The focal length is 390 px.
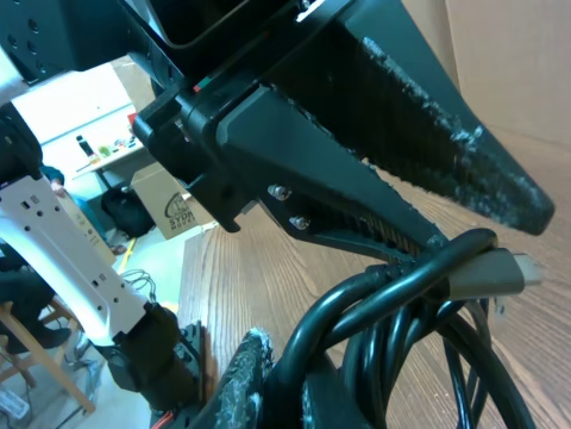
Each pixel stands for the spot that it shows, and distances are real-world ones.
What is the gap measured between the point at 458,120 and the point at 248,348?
3.03 inches

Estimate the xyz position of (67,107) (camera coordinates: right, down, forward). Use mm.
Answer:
(-2044, -999, 3639)

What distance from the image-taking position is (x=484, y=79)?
0.881 meters

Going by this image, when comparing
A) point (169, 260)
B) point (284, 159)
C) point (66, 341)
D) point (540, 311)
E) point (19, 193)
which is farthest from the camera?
point (169, 260)

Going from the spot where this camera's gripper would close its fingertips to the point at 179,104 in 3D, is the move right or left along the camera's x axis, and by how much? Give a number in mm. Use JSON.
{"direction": "left", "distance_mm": 35}

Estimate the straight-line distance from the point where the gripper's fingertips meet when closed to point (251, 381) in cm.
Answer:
2.8

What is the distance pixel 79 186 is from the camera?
384.0 centimetres

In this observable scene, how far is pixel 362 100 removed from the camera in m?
0.131

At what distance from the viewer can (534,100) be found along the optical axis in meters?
0.750

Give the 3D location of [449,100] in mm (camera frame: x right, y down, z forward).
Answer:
(44, -30, 102)

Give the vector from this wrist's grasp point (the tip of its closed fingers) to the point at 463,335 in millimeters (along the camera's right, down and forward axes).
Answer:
(47, -1, 10)

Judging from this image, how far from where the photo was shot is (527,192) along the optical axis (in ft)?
0.312

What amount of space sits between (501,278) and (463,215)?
0.622 m

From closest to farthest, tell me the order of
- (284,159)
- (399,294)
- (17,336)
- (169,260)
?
(399,294) → (284,159) → (17,336) → (169,260)

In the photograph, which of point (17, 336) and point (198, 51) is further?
point (17, 336)

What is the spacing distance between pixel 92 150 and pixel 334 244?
413.8 cm

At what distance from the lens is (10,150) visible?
0.369 m

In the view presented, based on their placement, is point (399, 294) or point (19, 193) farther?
point (19, 193)

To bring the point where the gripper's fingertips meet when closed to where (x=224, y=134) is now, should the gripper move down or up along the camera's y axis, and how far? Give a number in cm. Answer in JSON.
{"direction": "up", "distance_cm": 5.7}

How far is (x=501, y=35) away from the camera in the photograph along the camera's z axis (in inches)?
30.27

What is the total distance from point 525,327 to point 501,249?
0.424 metres

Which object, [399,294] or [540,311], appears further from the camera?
[540,311]

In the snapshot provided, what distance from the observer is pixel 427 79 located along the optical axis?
10.4 cm

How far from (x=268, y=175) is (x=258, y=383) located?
0.061 metres

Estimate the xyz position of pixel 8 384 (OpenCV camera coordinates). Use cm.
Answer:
(-151.9, 93.3, 214.4)

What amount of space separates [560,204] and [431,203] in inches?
8.19

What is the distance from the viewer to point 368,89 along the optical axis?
0.409ft
